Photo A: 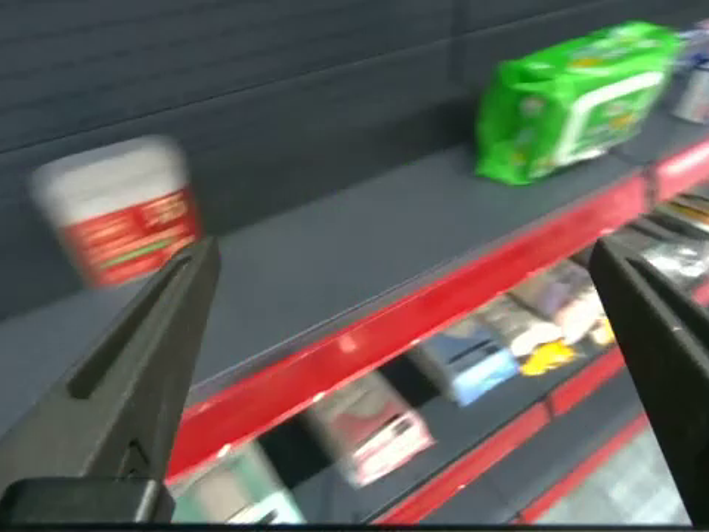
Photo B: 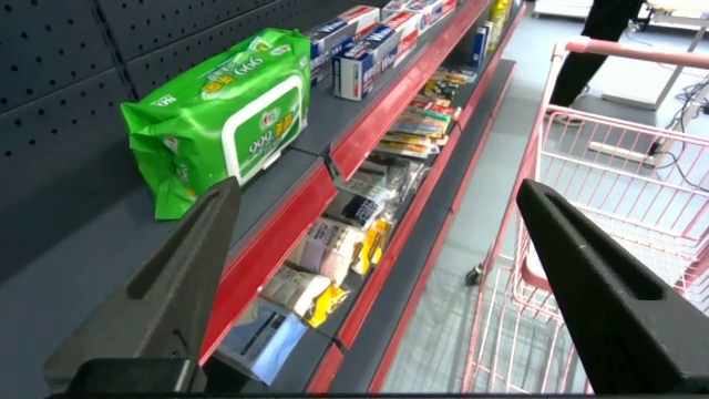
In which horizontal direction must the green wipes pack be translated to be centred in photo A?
left

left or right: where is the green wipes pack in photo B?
left

